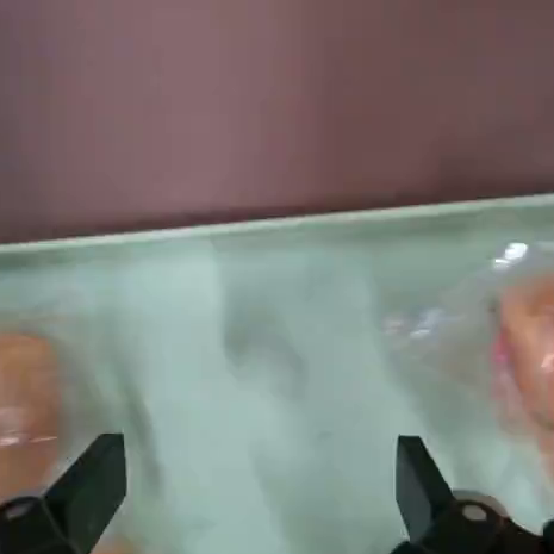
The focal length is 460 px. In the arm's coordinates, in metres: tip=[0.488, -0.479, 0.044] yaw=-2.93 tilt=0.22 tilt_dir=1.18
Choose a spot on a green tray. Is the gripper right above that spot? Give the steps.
Green tray: at (229, 344)
Spot straight below the gripper: (283, 379)
Error right in the image ≈ -0.024 m
Error up in the image ≈ 0.014 m
Image right, in the arm's axes = (cos(yaw), sin(yaw)) = (cos(-2.93), sin(-2.93)) = (-0.978, -0.210)
Image up, in the arm's axes = (-sin(yaw), cos(yaw)) = (0.210, -0.978)
Move = error right · image right + error up · image up = -0.024 · (-0.978, -0.210) + 0.014 · (0.210, -0.978) = (0.026, -0.009) m
Target = tip + move = (0.488, -0.479) + (0.026, -0.009) = (0.514, -0.488) m
Distance to move = √(0.026² + (-0.009)²) = 0.028 m
Lined up (within 0.02 m)? 0.028 ≥ 0.02, so no
